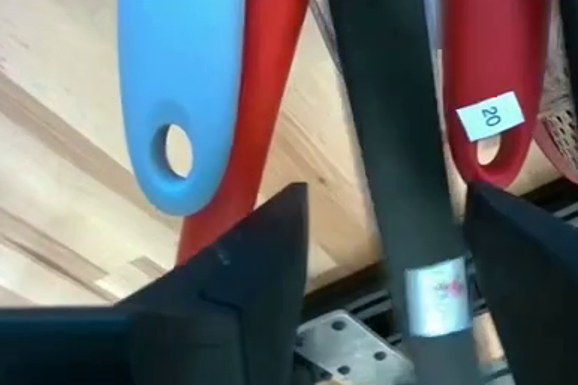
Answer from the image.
Which way should a wrist camera swing, right or left, to re-center its view from the black handle at (384,128) to the blue handle at (181,24)? left
In a horizontally flipped copy of this photo, which side would the blue handle at (181,24) be on compared with the black handle at (384,128), left or right? right
